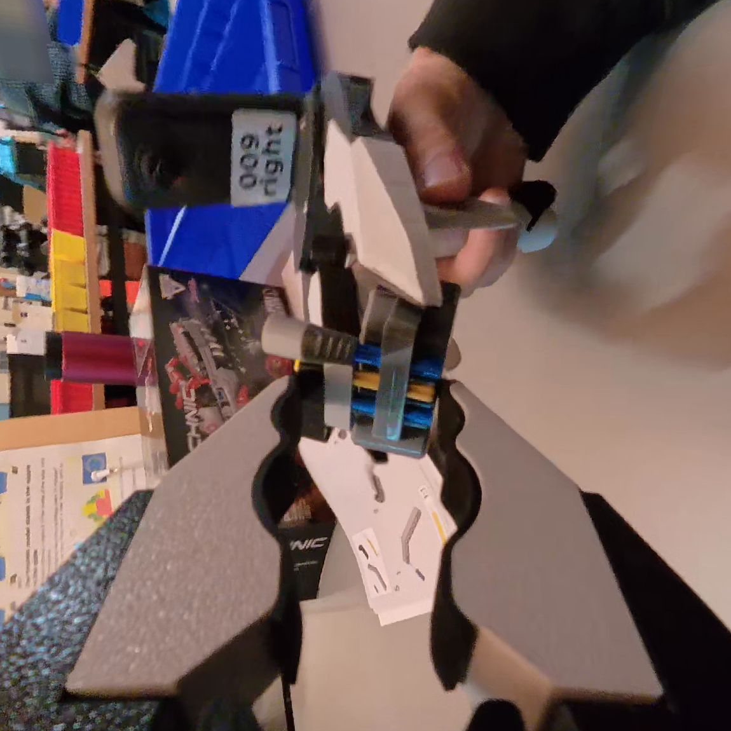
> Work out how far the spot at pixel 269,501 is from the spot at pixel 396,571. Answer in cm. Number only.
30.6
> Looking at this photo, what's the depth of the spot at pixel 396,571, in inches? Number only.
14.5
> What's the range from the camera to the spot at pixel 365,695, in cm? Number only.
38.8
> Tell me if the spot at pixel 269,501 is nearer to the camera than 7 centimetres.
No.
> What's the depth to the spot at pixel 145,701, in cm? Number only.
5.6
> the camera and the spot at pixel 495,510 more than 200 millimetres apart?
No.
